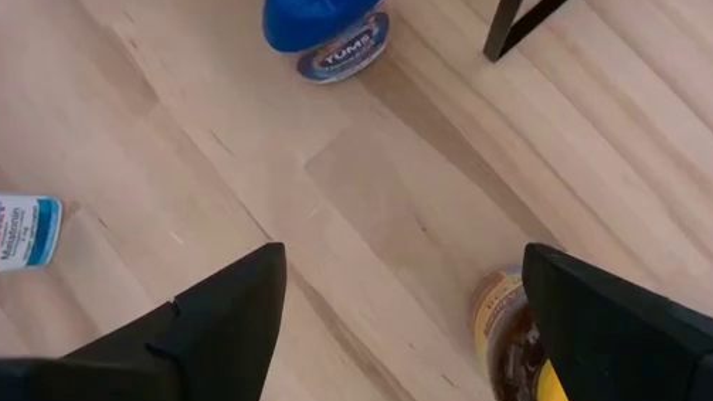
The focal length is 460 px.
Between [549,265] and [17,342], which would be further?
[17,342]

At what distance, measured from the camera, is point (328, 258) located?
0.304 m

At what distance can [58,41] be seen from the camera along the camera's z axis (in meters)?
0.338

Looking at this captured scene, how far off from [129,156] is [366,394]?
0.752ft

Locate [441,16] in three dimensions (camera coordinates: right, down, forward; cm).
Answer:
(5.7, -12.3, 30.0)

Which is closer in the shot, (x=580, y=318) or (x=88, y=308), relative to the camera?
(x=580, y=318)

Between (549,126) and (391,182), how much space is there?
10.6 centimetres

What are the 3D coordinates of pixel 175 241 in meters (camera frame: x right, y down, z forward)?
(-0.124, 0.028, 0.319)

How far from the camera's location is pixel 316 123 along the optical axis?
0.309 metres

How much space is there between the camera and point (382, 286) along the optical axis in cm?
29.9

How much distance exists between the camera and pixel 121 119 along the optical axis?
1.078ft

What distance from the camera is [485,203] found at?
29.2 cm

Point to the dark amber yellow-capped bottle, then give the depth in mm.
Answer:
(519, 349), 186 mm

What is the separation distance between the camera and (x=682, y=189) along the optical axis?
27.6cm

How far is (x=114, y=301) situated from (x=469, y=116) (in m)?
0.273

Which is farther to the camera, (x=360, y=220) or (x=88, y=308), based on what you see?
(x=88, y=308)

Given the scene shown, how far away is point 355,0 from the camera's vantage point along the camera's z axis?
223 mm

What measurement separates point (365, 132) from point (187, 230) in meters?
0.138
